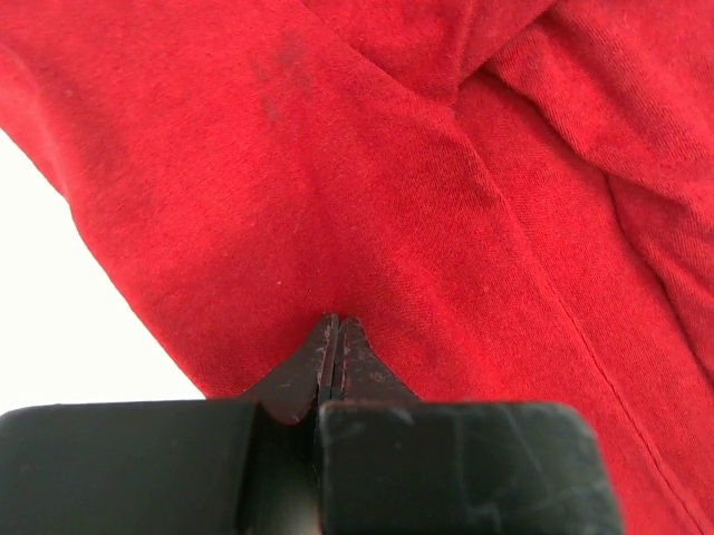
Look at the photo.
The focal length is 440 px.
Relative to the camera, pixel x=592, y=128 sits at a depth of 13.1 centimetres.
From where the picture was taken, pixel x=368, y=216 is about 13.5 centimetres away.
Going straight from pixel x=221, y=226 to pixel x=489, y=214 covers 8.2 centimetres.
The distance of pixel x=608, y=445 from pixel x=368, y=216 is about 11.3 centimetres.
